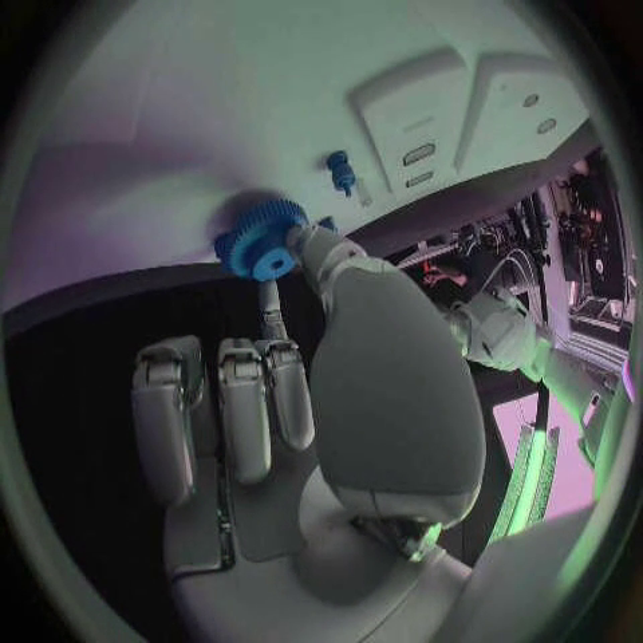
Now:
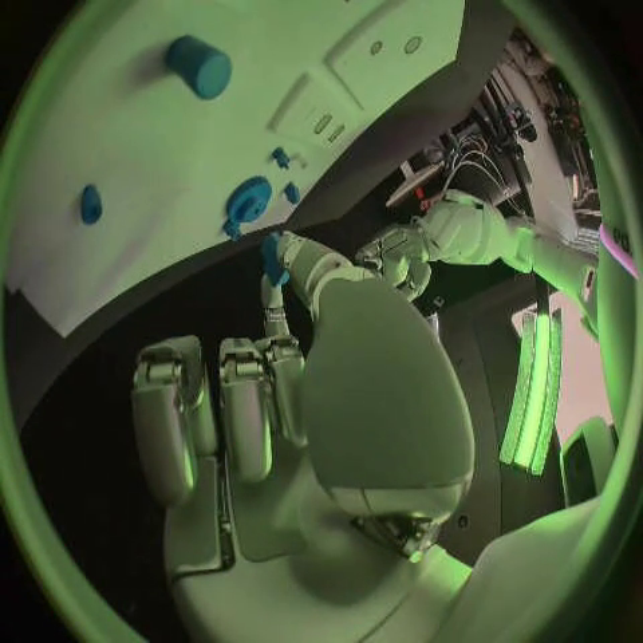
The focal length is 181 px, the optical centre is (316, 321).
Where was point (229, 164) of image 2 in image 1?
[251, 131]
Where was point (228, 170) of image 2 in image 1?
[244, 145]
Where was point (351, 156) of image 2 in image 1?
[403, 215]
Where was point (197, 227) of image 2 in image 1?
[170, 231]
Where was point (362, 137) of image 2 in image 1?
[426, 198]
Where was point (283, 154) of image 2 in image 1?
[346, 167]
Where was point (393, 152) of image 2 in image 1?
[434, 225]
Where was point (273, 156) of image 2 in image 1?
[329, 164]
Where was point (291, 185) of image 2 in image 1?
[329, 222]
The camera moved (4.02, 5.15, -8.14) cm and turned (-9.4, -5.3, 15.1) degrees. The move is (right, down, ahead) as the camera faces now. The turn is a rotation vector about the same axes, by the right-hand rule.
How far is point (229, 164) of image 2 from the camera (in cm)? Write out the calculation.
Same point in image 1: (251, 131)
Lens distortion: too large to triangulate
Estimated depth: about 13.2 cm
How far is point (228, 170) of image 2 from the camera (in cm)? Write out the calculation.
Same point in image 1: (244, 145)
Lens distortion: too large to triangulate
Estimated depth: about 13.8 cm
